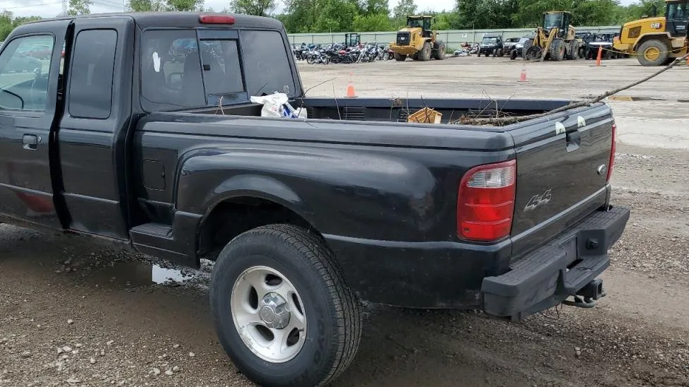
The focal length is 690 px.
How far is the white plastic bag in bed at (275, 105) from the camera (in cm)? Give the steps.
Opposite edges: (251, 96), (307, 118)
Real size ≈ 41.6 cm
Size in pixels = sqrt((307 - 251)^2 + (118 - 96)^2) = 60 px
Distance = focal length * real size / size in pixels = 690 * 41.6 / 60 = 478.4 cm
